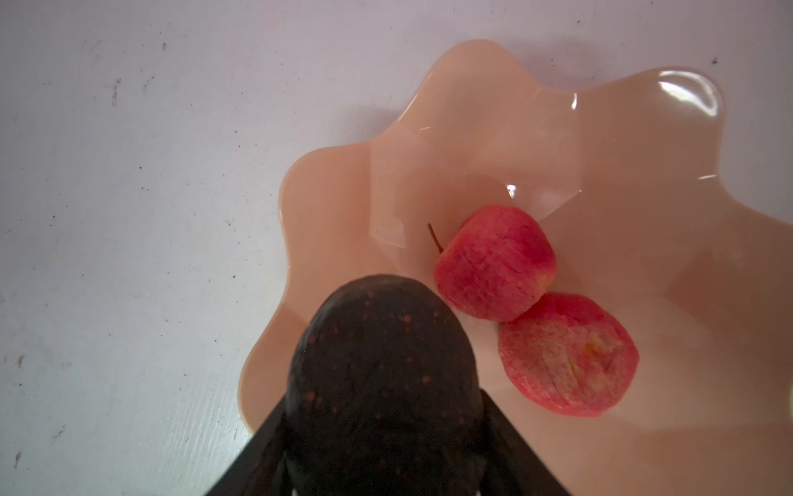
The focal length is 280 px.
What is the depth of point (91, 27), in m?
0.223
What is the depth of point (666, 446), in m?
0.137
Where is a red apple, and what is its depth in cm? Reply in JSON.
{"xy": [494, 273], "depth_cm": 12.7}
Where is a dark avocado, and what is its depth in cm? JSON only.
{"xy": [384, 395], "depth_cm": 6.4}
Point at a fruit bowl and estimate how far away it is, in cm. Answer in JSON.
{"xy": [604, 157], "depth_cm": 13.9}
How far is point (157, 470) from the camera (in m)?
0.190
